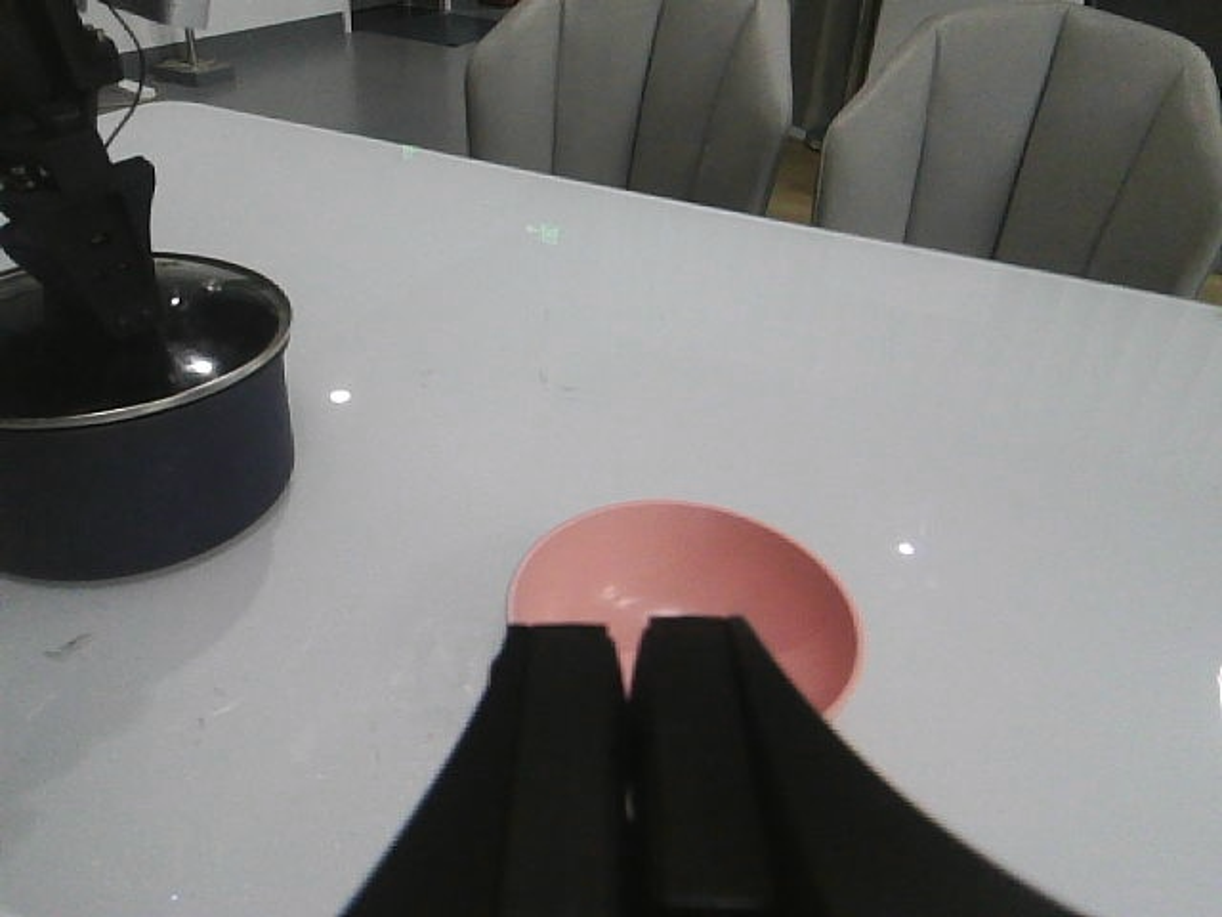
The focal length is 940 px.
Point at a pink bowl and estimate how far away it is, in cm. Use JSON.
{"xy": [621, 564], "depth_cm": 40.7}
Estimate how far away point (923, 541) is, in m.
0.493
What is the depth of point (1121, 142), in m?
1.133
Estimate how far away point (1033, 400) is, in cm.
63.2
